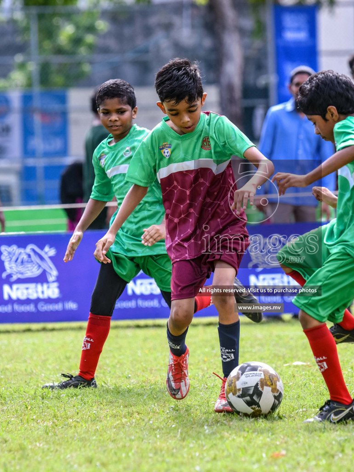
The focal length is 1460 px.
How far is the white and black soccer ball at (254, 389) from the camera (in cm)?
739.1
